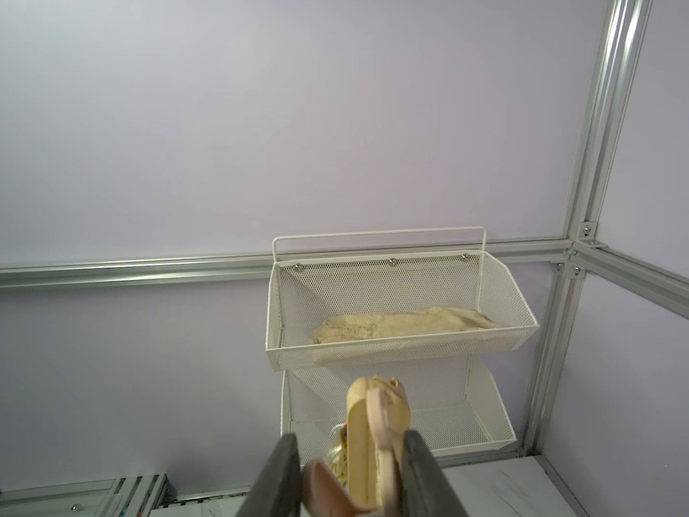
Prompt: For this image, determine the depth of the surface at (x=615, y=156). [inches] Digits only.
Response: 18.8

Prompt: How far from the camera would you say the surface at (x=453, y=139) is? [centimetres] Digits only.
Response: 47.3

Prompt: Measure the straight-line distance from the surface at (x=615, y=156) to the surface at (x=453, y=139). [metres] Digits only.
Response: 0.242

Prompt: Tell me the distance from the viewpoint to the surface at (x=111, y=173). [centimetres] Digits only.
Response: 44.0

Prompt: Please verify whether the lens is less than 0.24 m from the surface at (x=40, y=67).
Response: no

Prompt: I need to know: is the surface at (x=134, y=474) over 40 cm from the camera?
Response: yes

